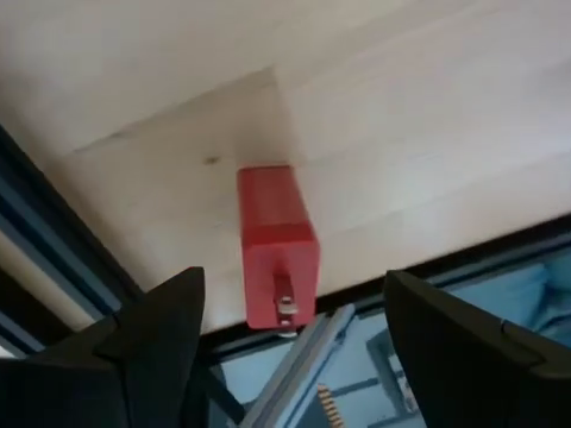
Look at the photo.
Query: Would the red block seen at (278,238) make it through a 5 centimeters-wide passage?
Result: Yes.
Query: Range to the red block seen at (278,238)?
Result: 13.4 centimeters.
